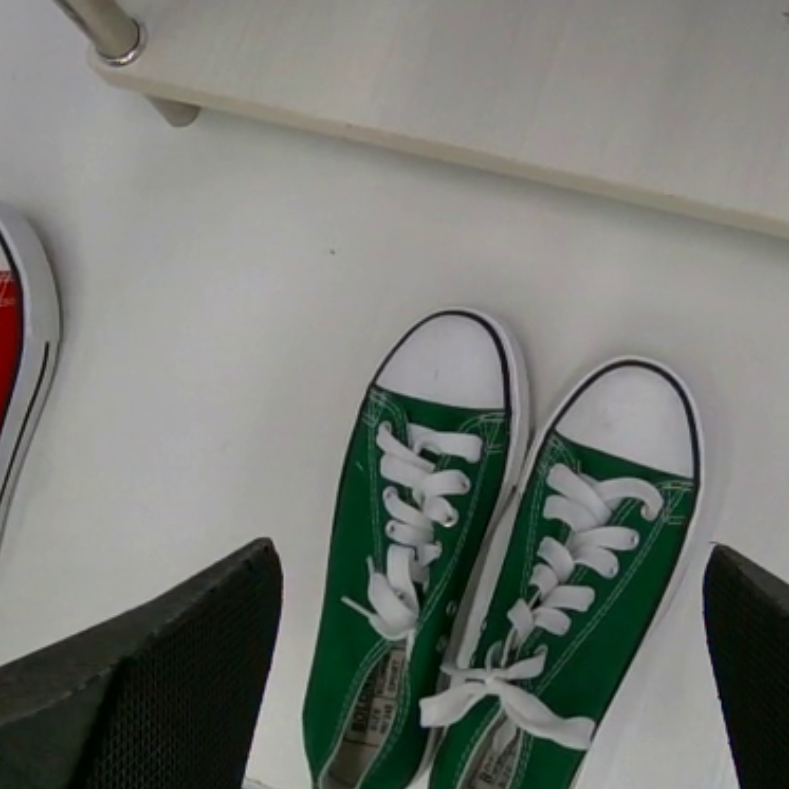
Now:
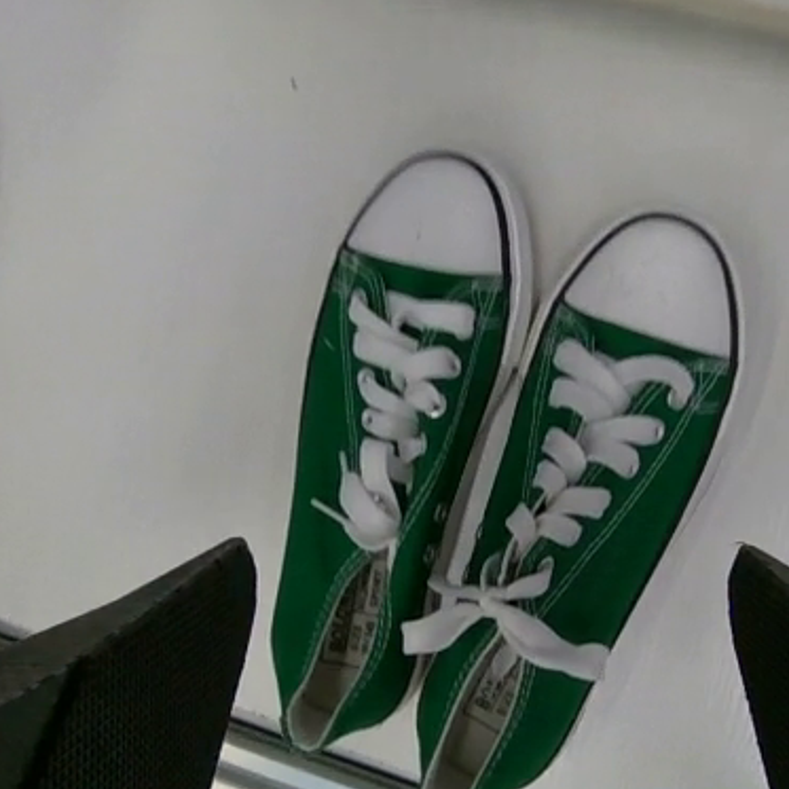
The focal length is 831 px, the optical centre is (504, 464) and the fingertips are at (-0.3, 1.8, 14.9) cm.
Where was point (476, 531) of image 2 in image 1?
[481, 624]
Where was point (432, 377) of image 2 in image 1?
[446, 494]
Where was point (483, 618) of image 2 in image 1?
[488, 695]
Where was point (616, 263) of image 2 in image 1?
[598, 401]
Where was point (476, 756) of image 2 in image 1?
out of view
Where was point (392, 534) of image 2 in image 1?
[411, 624]
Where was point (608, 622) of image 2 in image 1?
[594, 702]
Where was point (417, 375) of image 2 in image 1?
[434, 492]
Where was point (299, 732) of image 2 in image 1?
out of view
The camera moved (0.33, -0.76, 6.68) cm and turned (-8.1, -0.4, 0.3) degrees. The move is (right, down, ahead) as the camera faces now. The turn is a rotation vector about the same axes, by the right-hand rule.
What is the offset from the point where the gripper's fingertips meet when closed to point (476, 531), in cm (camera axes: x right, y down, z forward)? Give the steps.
In image 1: (481, 624)
Lens distortion: small
With the camera's turn undone = (481, 624) rotated by (8.1, 0.4, -0.3) degrees = (488, 505)
Disparity in y = 505 − 531 = -26 px
Pixels from centre = 505 − 464 = 41 px
Depth = (focal length × move down − pixels from centre × move ahead) / disparity = (831 × (-0.76) − 41 × 6.68) / (-26) = (-631.56 − 273.88) / (-26) = -905.44 / (-26) = 34.8 cm
Right of the camera = (x − centre x) × depth / focal length = (476 − 504) × 34.8 / 831 = -1.2 cm
Down from the camera = (y − centre y) × depth / focal length = (531 − 464) × 34.8 / 831 = 2.8 cm
From the fingertips = (right, down, depth) − fingertips = (-1.2, 2.8, 34.8) − (-0.3, 1.8, 14.9) = (-0.9, 1.0, 19.9) cm
Would the fingertips close on that exact spot? no
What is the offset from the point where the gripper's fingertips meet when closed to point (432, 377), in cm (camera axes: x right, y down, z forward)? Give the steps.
In image 1: (446, 494)
Lens distortion: small
With the camera's turn undone = (446, 494) rotated by (8.1, 0.4, -0.3) degrees = (451, 376)
Disparity in x = 451 − 432 = 19 px
Pixels from centre = 451 − 504 = -53 px
Depth = (focal length × move right − pixels from centre × move ahead) / disparity = (831 × 0.33 − (-53) × 6.68) / 19 = (274.23 − (-354.04)) / 19 = 628.27 / 19 = 33.1 cm
Right of the camera = (x − centre x) × depth / focal length = (432 − 504) × 33.1 / 831 = -2.9 cm
Down from the camera = (y − centre y) × depth / focal length = (377 − 464) × 33.1 / 831 = -3.5 cm
From the fingertips = (right, down, depth) − fingertips = (-2.9, -3.5, 33.1) − (-0.3, 1.8, 14.9) = (-2.6, -5.3, 18.2) cm
Would the fingertips close on that exact spot? no
